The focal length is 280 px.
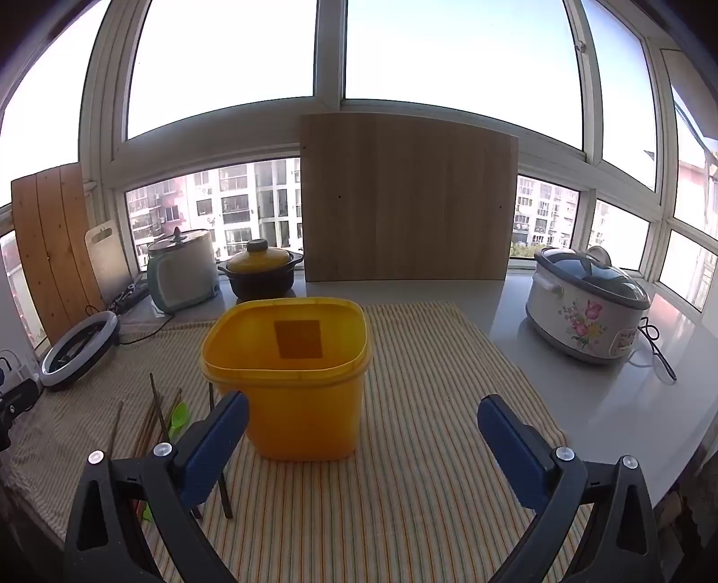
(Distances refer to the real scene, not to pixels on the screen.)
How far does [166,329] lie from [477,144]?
0.830 meters

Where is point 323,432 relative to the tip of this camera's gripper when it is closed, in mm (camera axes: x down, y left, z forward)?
(71, 34, 100)

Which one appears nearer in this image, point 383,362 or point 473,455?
point 473,455

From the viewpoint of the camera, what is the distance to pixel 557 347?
412mm

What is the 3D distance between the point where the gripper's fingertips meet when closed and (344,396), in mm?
83

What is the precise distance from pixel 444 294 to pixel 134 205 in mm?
966

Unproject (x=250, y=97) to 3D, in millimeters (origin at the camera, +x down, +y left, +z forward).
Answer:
(-543, 279, 500)

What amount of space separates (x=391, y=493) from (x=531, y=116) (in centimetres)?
102.6

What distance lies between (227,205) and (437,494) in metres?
0.798

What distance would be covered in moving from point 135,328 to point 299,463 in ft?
1.633

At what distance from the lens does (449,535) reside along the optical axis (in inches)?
7.30

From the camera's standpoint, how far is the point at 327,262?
2.185 feet

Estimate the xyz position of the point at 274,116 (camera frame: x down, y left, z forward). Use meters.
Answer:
(-0.466, 0.205, 0.516)

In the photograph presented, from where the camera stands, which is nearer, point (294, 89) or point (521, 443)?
point (521, 443)

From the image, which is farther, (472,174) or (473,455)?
(472,174)

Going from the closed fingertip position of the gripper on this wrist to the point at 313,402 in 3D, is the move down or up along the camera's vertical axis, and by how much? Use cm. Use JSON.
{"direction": "down", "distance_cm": 3.3}

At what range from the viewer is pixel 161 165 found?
52.3 cm

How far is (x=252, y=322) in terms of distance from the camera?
0.279m

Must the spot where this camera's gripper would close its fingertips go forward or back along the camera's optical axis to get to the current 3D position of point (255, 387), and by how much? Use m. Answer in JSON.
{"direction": "forward", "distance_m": 0.057}

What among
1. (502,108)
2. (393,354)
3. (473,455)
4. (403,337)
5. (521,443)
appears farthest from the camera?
(502,108)

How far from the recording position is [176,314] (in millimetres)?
530

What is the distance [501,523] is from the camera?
0.610 ft

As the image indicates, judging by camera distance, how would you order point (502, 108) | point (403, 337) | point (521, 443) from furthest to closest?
1. point (502, 108)
2. point (403, 337)
3. point (521, 443)

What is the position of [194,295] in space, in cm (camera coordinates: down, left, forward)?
(-3.9, 38.7, 55.9)

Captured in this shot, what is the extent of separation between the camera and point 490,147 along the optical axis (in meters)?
0.556

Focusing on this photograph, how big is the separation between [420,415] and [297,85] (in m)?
0.749

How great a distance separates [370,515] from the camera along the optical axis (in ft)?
0.689
